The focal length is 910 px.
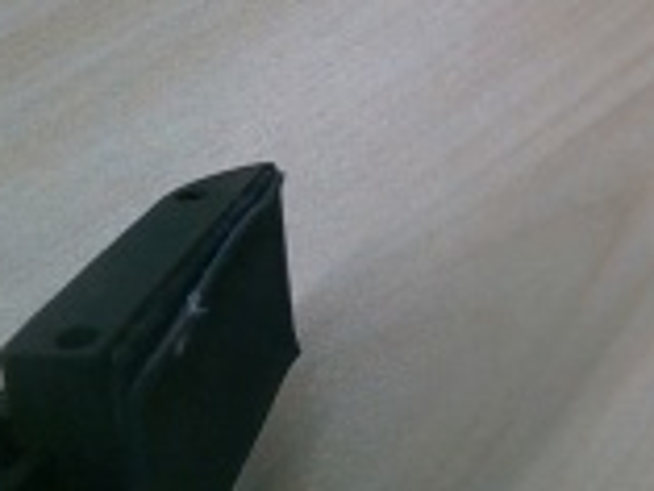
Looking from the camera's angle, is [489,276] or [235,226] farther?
[489,276]

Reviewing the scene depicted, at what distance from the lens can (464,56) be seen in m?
0.144

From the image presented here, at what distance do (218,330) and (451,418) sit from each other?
2.12 inches

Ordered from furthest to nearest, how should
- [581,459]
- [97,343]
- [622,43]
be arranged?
[622,43], [581,459], [97,343]

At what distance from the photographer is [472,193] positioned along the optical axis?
0.138 m

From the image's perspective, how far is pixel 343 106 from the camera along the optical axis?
14.0 cm

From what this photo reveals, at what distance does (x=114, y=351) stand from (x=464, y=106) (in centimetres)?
8.6

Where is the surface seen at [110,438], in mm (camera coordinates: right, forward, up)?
(-15, 70, -13)

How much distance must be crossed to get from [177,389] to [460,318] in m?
0.063

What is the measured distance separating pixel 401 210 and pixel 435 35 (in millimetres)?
31

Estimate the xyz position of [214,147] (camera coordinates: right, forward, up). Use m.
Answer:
(-0.016, 0.137, 0.014)

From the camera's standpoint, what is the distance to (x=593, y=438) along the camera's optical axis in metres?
0.128

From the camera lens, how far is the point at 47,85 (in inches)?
5.42

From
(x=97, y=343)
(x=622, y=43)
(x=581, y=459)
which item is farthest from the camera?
(x=622, y=43)

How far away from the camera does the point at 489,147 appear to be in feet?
0.459

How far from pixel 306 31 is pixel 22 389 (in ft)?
0.285

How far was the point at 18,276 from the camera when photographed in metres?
0.130

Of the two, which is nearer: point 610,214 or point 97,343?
point 97,343

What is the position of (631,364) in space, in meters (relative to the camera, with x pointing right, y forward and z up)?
(0.045, 0.131, -0.018)

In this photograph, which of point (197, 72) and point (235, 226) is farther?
point (197, 72)

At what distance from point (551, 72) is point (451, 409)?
0.188 ft

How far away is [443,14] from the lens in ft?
0.479

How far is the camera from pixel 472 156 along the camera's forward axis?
139 mm
